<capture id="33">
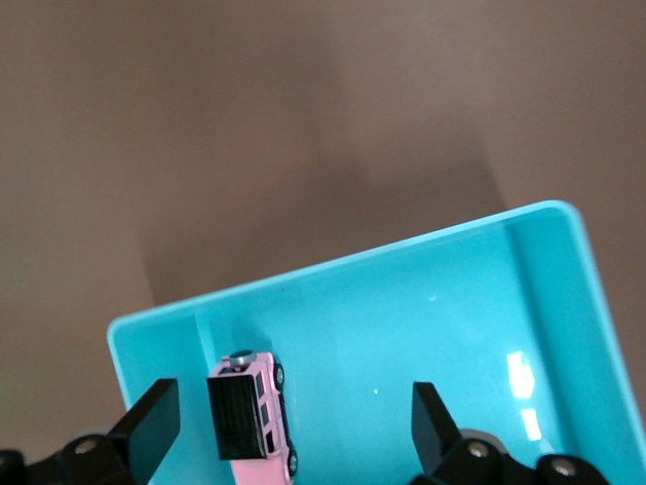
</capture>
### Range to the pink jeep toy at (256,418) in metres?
About 0.316 m

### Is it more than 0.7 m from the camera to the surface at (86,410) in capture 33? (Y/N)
N

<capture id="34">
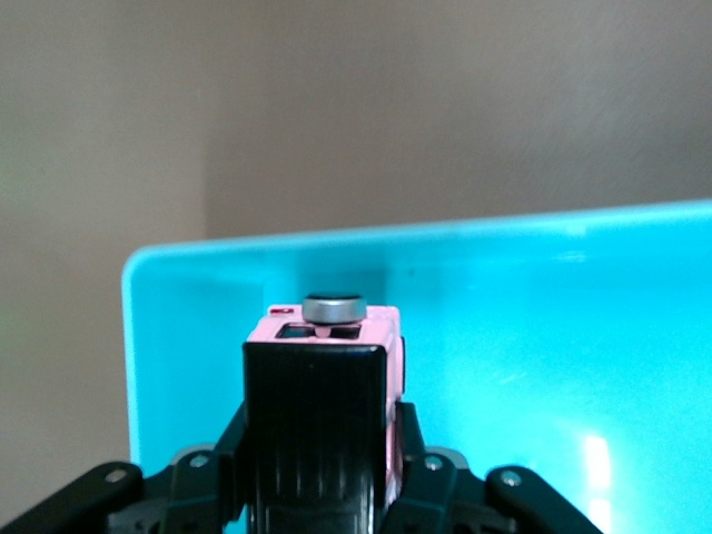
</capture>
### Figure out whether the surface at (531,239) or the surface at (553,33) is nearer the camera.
The surface at (531,239)

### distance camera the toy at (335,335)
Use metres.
About 0.138 m

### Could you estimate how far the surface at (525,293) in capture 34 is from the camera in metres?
About 0.230 m

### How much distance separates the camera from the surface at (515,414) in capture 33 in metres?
About 0.323 m

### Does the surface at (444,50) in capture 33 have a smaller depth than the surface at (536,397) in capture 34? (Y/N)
N

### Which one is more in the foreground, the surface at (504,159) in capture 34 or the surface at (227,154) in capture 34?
The surface at (504,159) in capture 34

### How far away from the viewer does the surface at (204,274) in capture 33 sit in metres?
About 0.380 m

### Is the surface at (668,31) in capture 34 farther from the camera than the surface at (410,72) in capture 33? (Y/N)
N

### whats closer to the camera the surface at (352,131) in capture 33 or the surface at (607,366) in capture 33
The surface at (607,366) in capture 33

